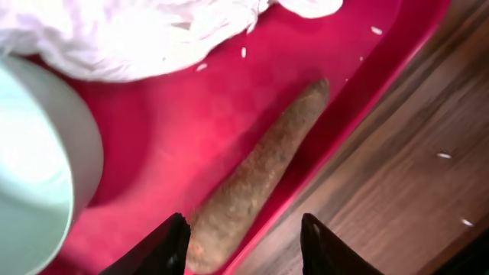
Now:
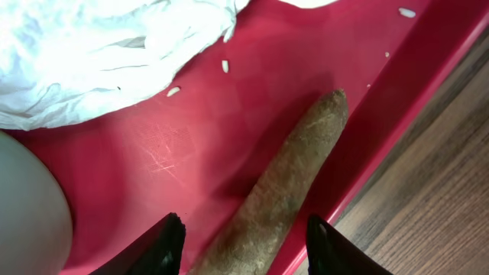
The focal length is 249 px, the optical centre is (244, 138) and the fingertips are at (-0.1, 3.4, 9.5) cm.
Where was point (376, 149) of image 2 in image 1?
[347, 123]
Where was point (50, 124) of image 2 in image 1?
[106, 78]
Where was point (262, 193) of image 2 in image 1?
[261, 149]
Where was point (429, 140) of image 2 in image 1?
[388, 128]
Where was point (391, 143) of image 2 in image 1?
[358, 119]
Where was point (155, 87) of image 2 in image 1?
[191, 60]
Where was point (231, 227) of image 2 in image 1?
[234, 174]
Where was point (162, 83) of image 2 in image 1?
[197, 57]
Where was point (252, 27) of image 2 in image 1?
[267, 28]
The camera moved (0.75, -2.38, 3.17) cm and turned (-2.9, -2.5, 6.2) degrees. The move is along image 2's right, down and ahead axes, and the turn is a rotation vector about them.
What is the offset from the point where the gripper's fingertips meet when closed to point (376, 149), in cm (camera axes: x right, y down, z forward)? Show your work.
Same point in image 1: (347, 123)
Lens distortion: small
Without the rotation = (347, 123) rotated by (2.9, 2.5, -6.2) degrees = (358, 98)
Shift in y = 98 − 149 = -51 px
Pixels from centre = 98 − 138 = -40 px
Depth = (focal length × move down − pixels from centre × move ahead) / shift = (249 × (-2.38) − (-40) × 3.17) / (-51) = (-592.62 − (-126.8)) / (-51) = -465.82 / (-51) = 9.1 cm
Right of the camera = (x − centre x) × depth / focal length = (376 − 244) × 9.1 / 249 = 4.8 cm
Down from the camera = (y − centre y) × depth / focal length = (149 − 138) × 9.1 / 249 = 0.4 cm
From the fingertips = (right, down, depth) − fingertips = (4.8, 0.4, 9.1) − (-0.1, 3.4, 9.5) = (4.9, -3.0, -0.4) cm
If I closed now, would that point be between the fingertips? no
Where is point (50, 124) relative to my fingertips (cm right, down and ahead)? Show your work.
Same point in image 1: (106, 78)
Lens distortion: small
Without the rotation = (106, 78) rotated by (2.9, 2.5, -6.2) degrees = (112, 81)
Shift in x = 112 − 50 = 62 px
Pixels from centre = 112 − 244 = -132 px
Depth = (focal length × move right − pixels from centre × move ahead) / shift = (249 × 0.75 − (-132) × 3.17) / 62 = (186.75 − (-418.44)) / 62 = 605.19 / 62 = 9.8 cm
Right of the camera ≈ -7.8 cm
Down from the camera ≈ -0.6 cm
From the fingertips = (right, down, depth) − fingertips = (-7.8, -0.6, 9.8) − (-0.1, 3.4, 9.5) = (-7.7, -4.0, 0.3) cm
If I closed now, would that point be between the fingertips? no
